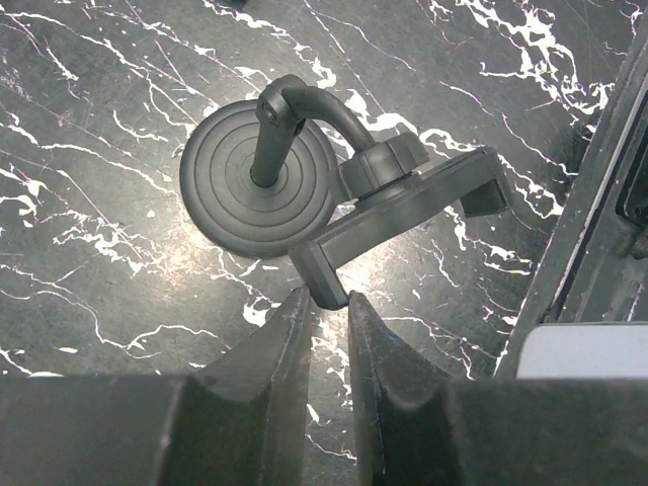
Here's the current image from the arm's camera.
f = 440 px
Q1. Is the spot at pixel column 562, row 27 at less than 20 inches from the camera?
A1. Yes

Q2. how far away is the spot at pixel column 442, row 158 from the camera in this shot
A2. 13.9 inches

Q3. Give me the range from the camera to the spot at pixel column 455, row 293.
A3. 13.7 inches

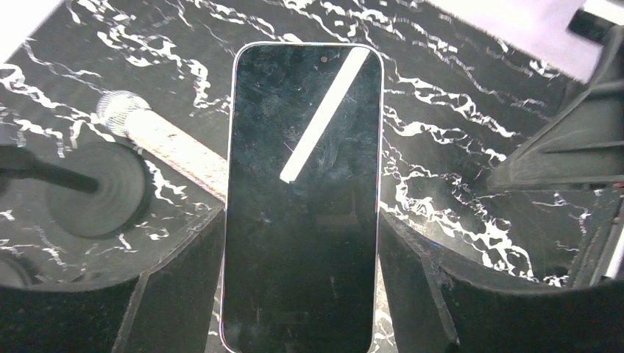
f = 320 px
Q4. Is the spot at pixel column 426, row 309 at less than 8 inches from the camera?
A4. Yes

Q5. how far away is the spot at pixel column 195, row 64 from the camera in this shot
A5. 15.6 inches

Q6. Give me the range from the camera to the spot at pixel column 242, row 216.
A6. 5.7 inches

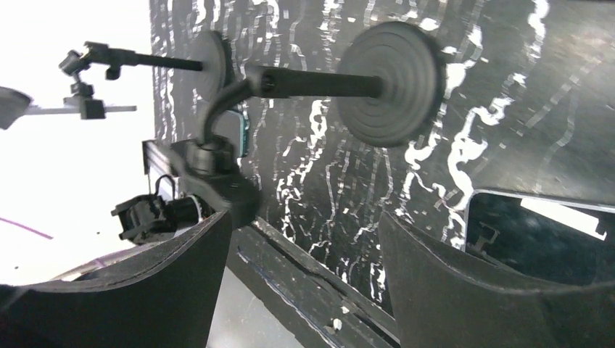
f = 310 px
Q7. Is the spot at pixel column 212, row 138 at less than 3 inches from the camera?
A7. No

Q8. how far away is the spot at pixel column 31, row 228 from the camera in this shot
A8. 28.5 inches

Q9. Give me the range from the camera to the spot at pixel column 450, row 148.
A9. 10.4 inches

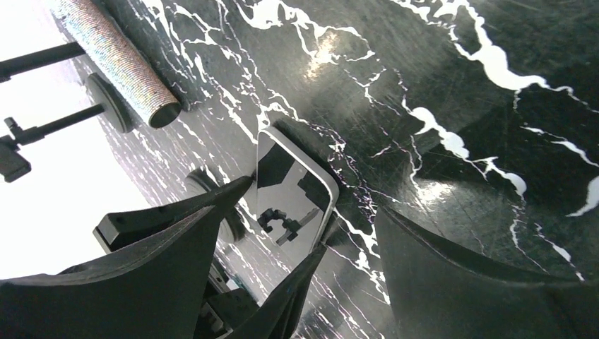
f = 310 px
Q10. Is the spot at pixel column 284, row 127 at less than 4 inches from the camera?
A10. No

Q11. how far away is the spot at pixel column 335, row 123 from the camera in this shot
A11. 6.6 inches

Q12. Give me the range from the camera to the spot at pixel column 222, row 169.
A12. 13.1 inches

